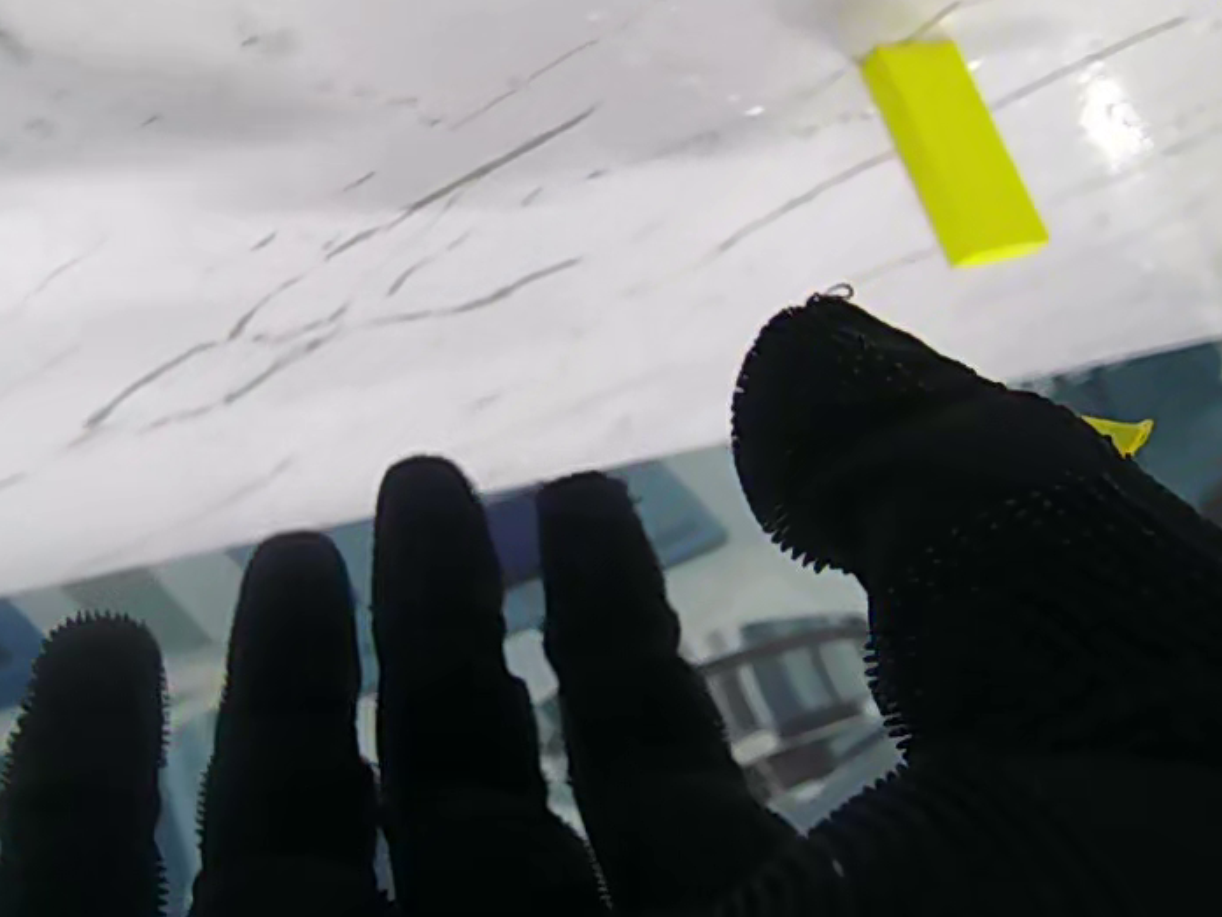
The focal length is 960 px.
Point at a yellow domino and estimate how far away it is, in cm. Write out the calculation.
Location: (931, 107)
Edges: (900, 43), (1003, 258)
Size in pixels = √((1003 − 900)² + (258 − 43)²) = 238 px
True size ≈ 4.2 cm
Depth = focal length × true size ÷ size in pixels = 960 × 4.2 ÷ 238 = 16.9 cm
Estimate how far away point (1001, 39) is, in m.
0.175
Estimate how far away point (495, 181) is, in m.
0.175
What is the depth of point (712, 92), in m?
0.166
